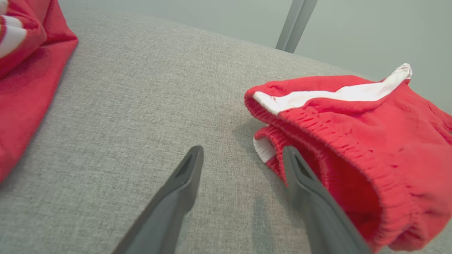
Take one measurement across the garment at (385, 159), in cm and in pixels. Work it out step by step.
Physical span ≈ 13.1 cm
Endpoints: (299, 78), (449, 219)
Span in pixels = √((449 - 299)² + (219 - 78)²) = 206 px
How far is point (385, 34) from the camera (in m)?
0.610
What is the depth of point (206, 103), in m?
0.178
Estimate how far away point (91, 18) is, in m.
0.245
